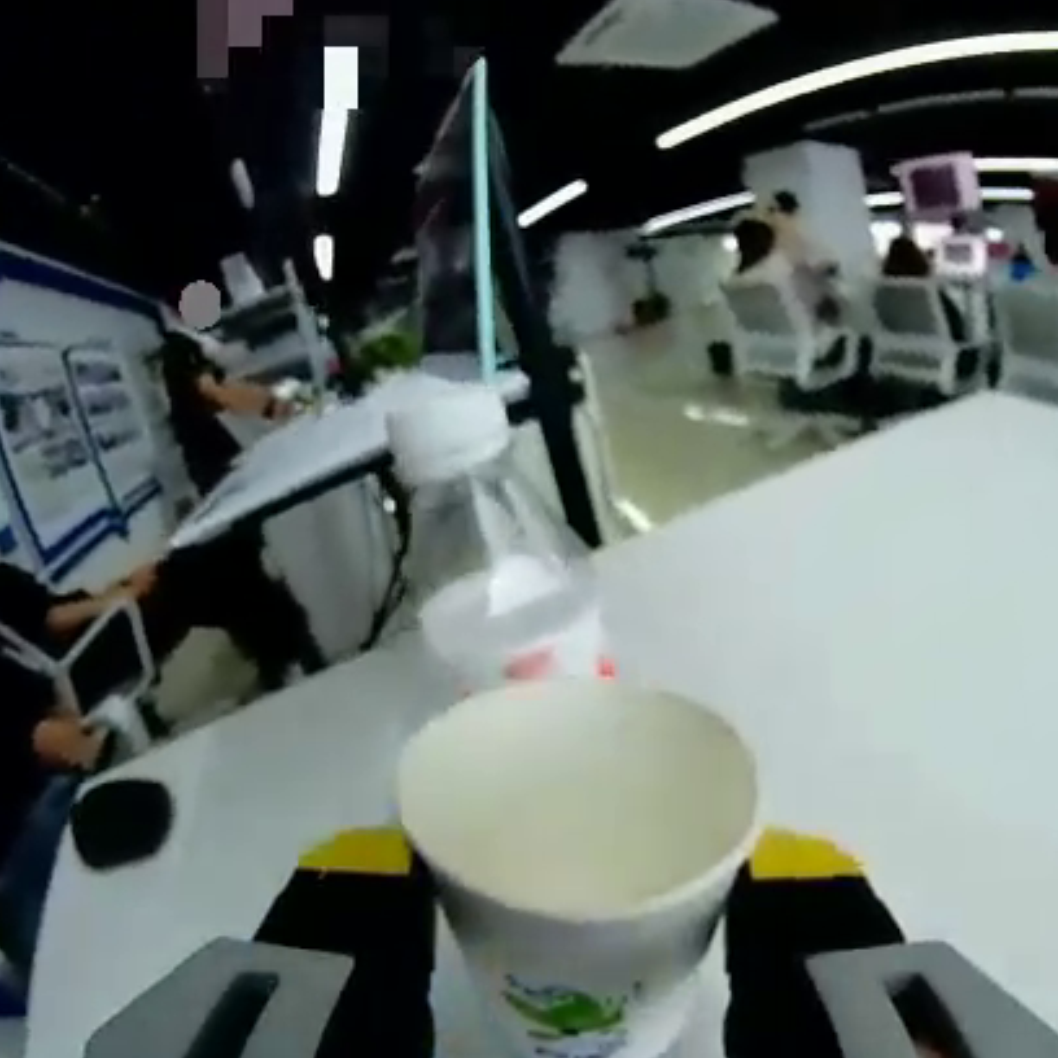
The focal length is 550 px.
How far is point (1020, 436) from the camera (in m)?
0.46
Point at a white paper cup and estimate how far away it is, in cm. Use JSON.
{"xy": [579, 810], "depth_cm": 8.5}
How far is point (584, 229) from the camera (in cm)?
443.1
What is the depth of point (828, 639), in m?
0.28
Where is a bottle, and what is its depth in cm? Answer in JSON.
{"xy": [504, 600], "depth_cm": 14.6}
